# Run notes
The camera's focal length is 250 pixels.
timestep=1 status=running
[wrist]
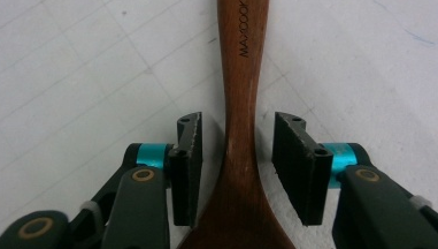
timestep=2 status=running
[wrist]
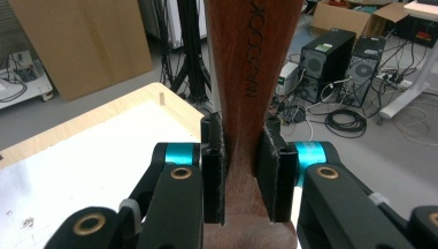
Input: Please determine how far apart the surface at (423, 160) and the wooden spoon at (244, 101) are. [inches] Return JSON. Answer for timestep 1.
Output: {"result_in": 3.3}
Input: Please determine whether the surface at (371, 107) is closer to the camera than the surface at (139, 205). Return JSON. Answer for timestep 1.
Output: {"result": false}
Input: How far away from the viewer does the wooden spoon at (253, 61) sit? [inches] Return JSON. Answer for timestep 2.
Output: {"result_in": 2.7}
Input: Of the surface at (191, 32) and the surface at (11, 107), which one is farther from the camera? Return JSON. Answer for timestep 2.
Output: {"result": "surface at (11, 107)"}
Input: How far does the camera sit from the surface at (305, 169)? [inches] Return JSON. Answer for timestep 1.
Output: {"result_in": 2.9}
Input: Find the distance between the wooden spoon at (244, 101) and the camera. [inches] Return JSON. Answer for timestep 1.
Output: {"result_in": 3.4}
